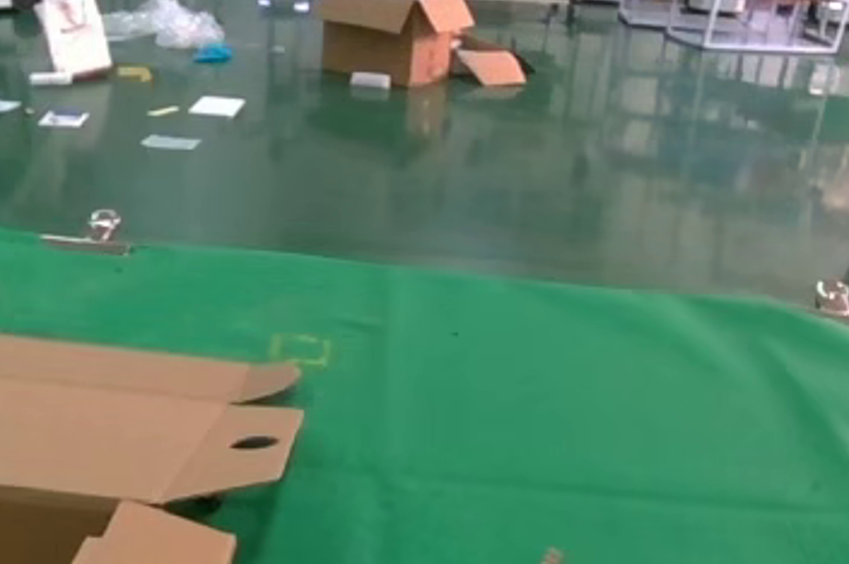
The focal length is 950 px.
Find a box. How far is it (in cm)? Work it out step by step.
Position in the image: (396, 37)
Edge pixels: (324, 30), (449, 43)
Apparent span = √((449 - 324)² + (43 - 30)²) = 126 px
Real span ≈ 55.0 cm
Depth = focal length × real span / apparent span = 950 × 55.0 / 126 = 414.7 cm
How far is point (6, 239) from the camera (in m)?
0.76
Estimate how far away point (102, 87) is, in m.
3.82
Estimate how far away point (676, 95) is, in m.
4.16
